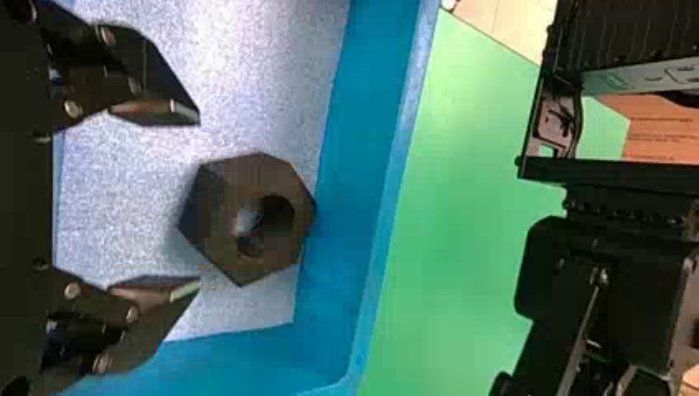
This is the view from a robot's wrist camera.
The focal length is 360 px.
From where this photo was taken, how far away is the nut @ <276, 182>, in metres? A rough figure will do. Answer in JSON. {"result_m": 0.28}
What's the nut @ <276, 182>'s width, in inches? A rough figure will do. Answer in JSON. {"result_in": 4}
